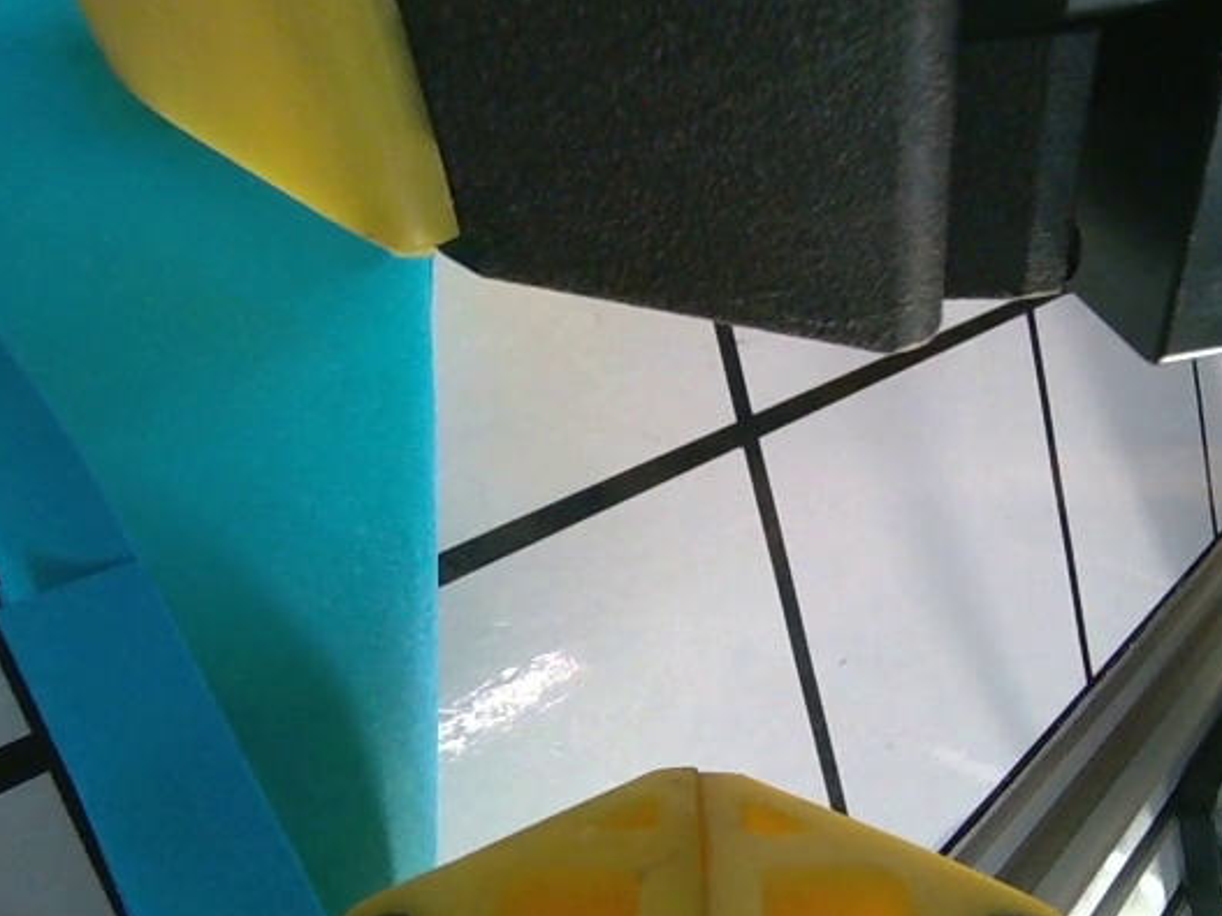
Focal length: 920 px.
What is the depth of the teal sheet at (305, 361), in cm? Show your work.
Physical span ≈ 4.1 cm
Endpoints: (99, 483), (431, 287)
Span in pixels = √((431 - 99)² + (483 - 287)²) = 386 px
Depth = focal length × physical span / span in pixels = 920 × 4.1 / 386 = 9.8 cm
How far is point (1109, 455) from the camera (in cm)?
24.4
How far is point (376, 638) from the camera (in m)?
0.107
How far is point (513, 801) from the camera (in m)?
0.121
